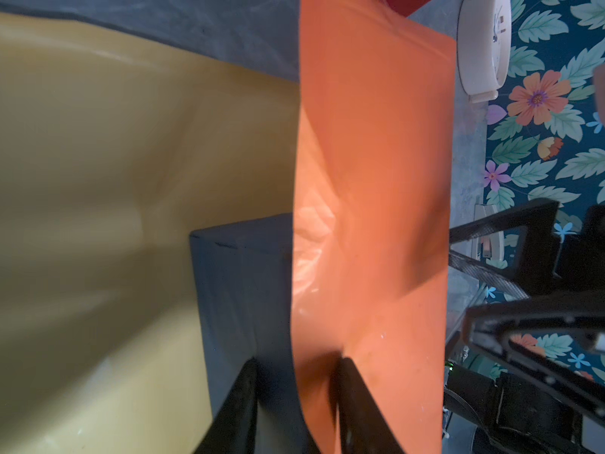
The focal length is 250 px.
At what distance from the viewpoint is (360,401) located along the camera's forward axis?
0.07m

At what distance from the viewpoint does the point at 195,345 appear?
12.2 cm

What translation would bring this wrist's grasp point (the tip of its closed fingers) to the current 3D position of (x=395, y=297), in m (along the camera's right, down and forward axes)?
(0.040, -0.023, 0.014)

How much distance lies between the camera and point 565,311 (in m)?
0.10

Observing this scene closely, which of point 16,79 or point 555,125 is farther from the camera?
point 555,125

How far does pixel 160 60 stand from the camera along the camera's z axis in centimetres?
10.1

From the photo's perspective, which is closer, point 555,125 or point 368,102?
point 368,102

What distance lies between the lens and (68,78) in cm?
8.3

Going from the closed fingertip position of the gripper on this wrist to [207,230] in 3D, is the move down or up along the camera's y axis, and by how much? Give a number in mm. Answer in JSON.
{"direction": "up", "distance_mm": 50}

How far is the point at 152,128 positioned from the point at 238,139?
3.8cm

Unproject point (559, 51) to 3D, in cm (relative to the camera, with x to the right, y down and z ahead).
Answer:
(46.9, -29.9, 46.6)

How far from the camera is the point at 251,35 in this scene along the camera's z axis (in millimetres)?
127

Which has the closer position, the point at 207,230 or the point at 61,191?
the point at 61,191

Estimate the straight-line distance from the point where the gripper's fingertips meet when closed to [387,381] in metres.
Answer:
0.04

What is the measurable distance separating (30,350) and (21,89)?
0.255ft

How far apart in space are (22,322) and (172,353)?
5.2 cm

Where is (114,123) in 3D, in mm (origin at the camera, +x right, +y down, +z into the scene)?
(-69, -35, 93)

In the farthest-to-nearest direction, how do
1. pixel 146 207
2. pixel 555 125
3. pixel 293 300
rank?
pixel 555 125, pixel 146 207, pixel 293 300

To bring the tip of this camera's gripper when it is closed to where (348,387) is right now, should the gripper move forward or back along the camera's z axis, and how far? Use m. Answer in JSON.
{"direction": "back", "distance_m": 0.017}

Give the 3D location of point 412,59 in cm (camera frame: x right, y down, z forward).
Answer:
(4.1, -5.8, 9.5)

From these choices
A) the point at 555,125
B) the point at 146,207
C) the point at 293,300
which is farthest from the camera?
the point at 555,125

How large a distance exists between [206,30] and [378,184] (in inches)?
3.91

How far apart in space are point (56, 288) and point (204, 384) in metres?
0.08

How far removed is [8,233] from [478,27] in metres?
0.47

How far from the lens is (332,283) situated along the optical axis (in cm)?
7.9

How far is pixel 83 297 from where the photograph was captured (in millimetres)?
92

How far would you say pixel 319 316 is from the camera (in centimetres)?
7.6
